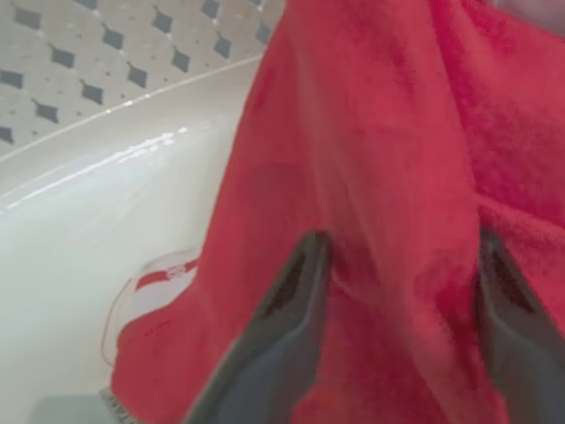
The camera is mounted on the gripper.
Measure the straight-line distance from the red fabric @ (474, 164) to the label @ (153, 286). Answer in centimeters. approx. 11.6 cm
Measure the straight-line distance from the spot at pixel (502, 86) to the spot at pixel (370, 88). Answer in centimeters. approx. 2.5 cm
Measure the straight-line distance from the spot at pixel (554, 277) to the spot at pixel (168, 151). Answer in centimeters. approx. 12.5 cm
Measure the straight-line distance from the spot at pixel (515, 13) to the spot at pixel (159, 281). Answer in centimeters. approx. 13.3 cm
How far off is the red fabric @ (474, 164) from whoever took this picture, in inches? approx. 3.7 in
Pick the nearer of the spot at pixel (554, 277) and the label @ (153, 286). the spot at pixel (554, 277)
